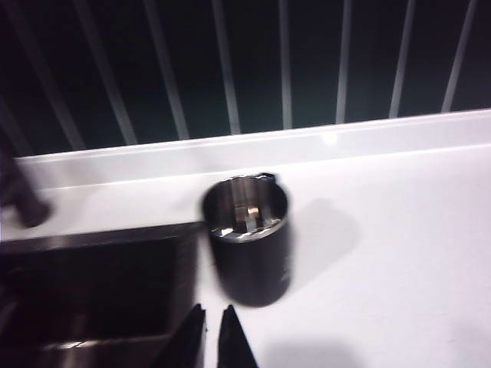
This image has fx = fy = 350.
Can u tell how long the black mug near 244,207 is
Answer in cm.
About 12.9 cm.
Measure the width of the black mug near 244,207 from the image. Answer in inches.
About 2.8 in.
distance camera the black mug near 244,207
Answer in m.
About 0.362 m.
